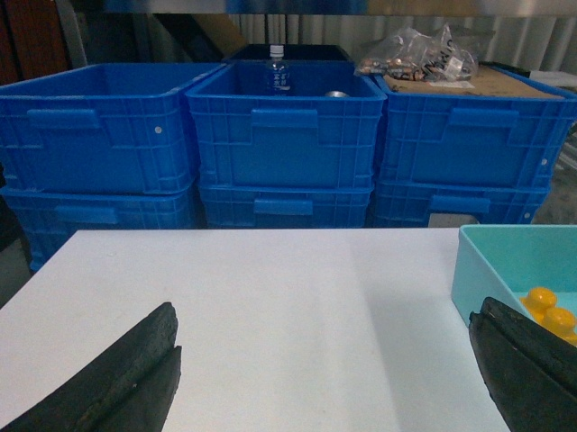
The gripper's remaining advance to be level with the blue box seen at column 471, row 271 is 24 centimeters.
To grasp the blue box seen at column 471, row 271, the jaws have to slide right.
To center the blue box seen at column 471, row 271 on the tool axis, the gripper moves 19 centimeters right and 18 centimeters down.
